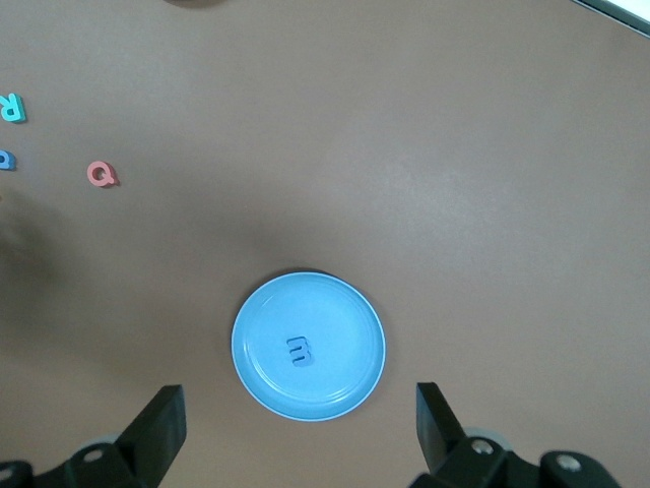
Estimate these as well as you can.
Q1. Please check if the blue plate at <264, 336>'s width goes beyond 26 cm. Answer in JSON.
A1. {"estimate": false}

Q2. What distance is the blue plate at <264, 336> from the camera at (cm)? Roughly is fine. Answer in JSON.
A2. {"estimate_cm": 52}

